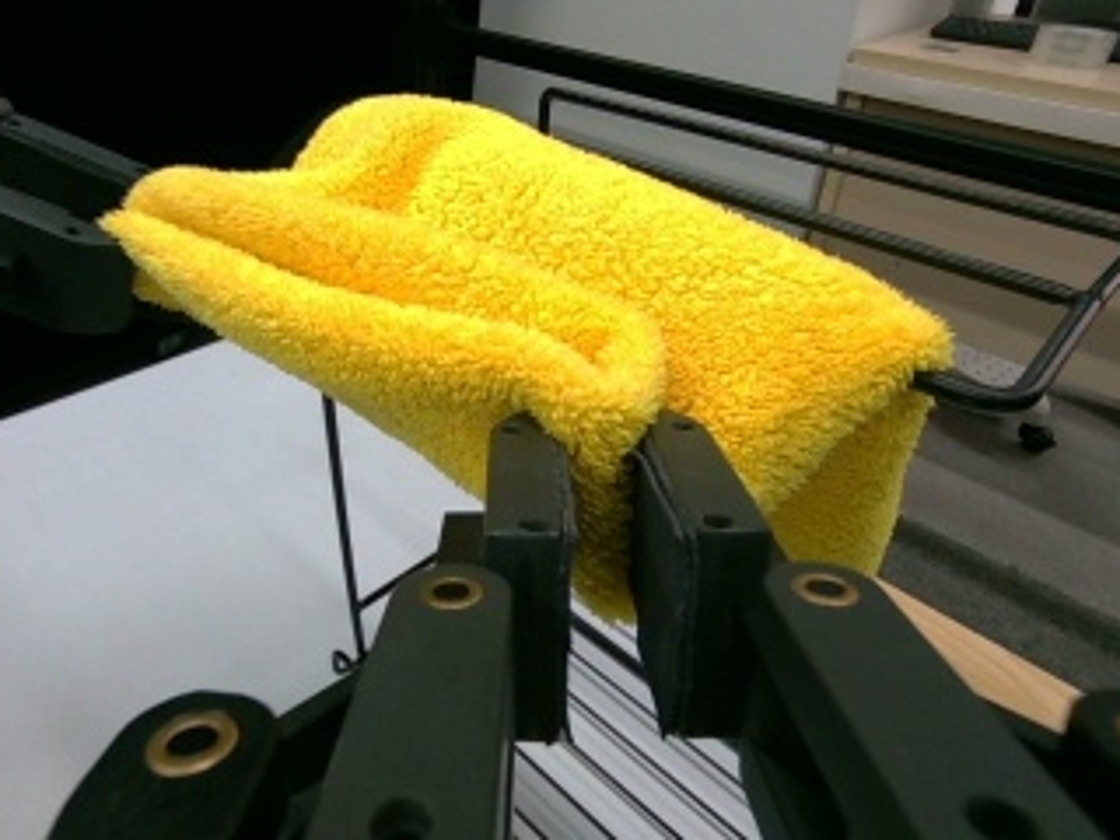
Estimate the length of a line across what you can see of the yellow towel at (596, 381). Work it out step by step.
Real span ≈ 15.2 cm
Edges: (145, 178), (895, 516)
Span in pixels = √((895 − 145)² + (516 − 178)²) = 823 px
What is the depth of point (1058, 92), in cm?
103.1
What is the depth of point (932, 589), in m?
1.24
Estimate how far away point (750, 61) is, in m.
1.29
